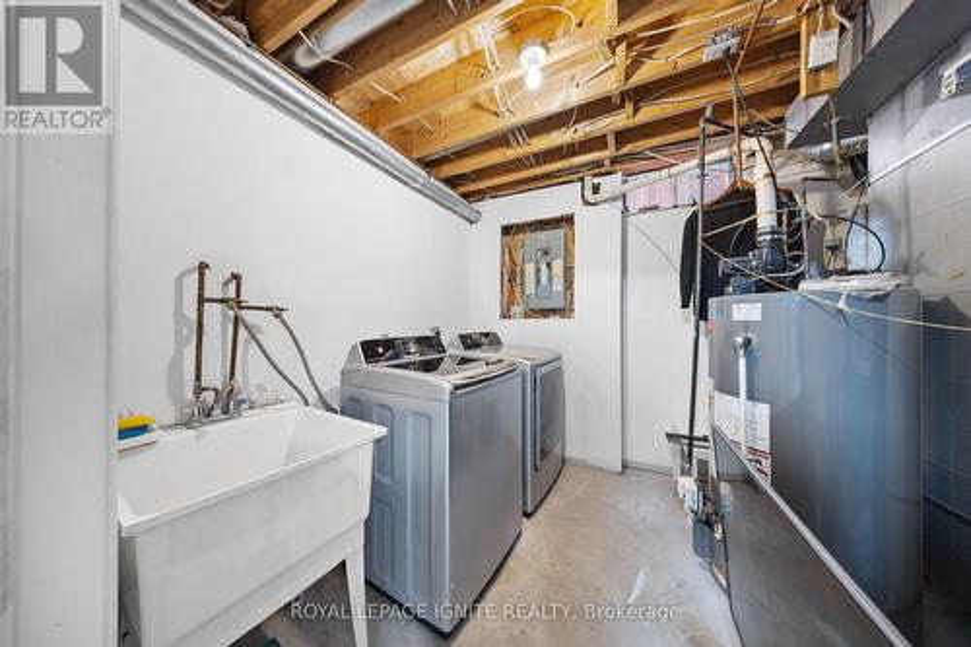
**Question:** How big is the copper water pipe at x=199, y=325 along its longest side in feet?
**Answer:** That's around 1.4 ft.

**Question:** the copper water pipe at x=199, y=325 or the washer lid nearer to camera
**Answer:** The copper water pipe.

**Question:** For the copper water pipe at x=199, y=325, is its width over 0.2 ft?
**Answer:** no

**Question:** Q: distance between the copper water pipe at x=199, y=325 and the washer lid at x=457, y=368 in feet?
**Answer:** That's roughly 3.0 ft.

